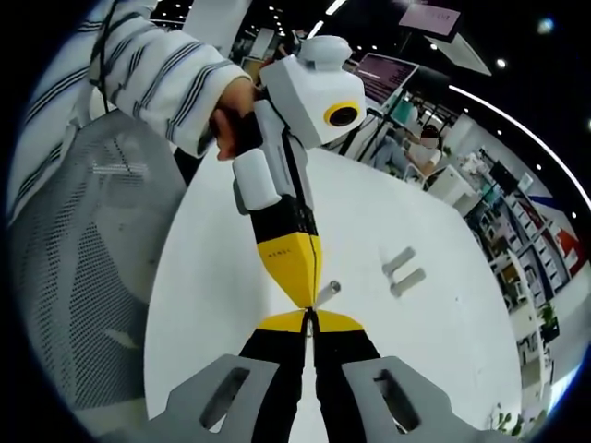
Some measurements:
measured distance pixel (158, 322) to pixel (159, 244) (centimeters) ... 10.5
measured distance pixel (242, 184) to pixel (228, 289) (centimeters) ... 14.9
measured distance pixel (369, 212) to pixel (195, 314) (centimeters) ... 38.6
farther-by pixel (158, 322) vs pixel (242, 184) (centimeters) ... 4.0
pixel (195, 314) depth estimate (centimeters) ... 16.7
